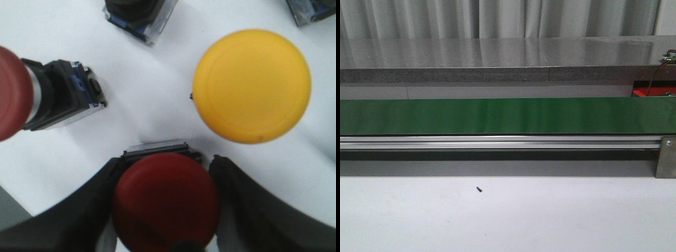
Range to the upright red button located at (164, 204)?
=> 9.4 centimeters
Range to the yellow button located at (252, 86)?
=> 8.5 centimeters
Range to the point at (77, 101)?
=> 13.6 centimeters
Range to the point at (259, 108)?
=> 8.5 centimeters
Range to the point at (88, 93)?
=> 14.9 centimeters
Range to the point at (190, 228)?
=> 9.4 centimeters
